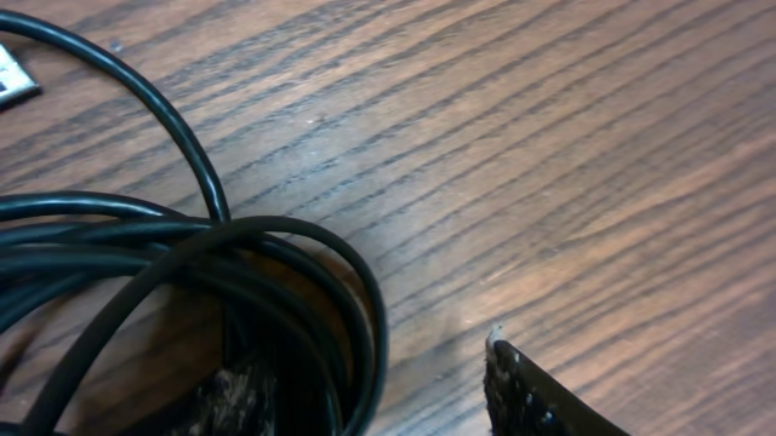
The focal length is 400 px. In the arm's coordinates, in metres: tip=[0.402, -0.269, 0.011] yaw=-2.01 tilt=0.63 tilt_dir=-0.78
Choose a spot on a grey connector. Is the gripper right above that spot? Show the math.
Grey connector: at (22, 90)
Going straight down, the gripper lands at: (373, 347)
Gap right in the image: about -0.090 m
Gap up in the image: about 0.064 m
Image right, in the arm's axes = (cos(yaw), sin(yaw)) = (cos(-2.01), sin(-2.01)) = (-0.425, -0.905)
Image up, in the arm's axes = (-sin(yaw), cos(yaw)) = (0.905, -0.425)
Move = gap right * image right + gap up * image up = -0.090 * (-0.425, -0.905) + 0.064 * (0.905, -0.425) = (0.096, 0.054) m
New position = tip + move = (0.402, -0.269) + (0.096, 0.054) = (0.498, -0.215) m
Length of the move = sqrt(0.096^2 + 0.054^2) = 0.110 m
Lined up (within 0.02 m)? 0.110 >= 0.02, so no
